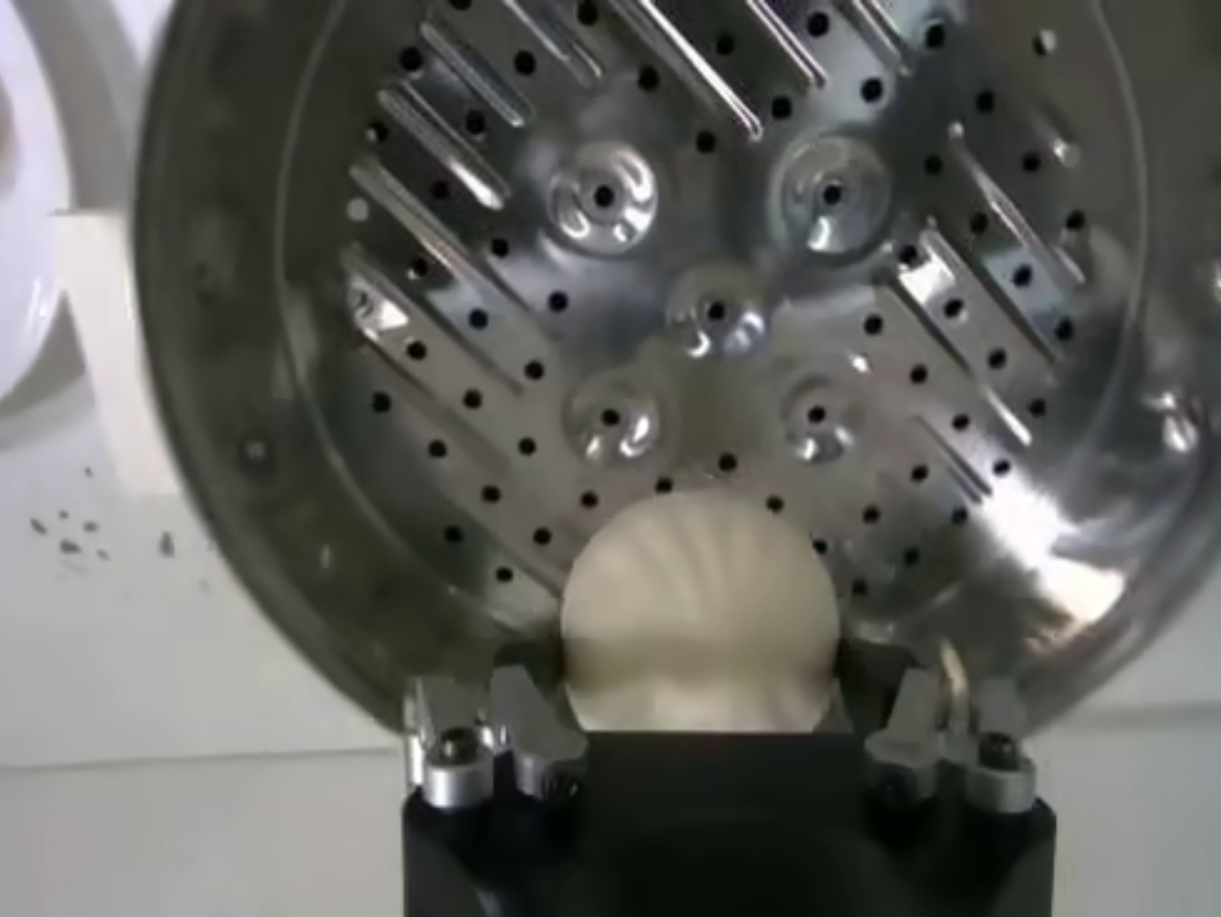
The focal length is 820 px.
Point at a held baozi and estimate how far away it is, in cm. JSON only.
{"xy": [698, 616], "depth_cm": 21.3}
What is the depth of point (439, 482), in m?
0.294
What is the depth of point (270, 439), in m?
0.251
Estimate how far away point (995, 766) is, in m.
0.151
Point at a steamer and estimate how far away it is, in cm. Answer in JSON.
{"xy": [716, 312], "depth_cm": 27.2}
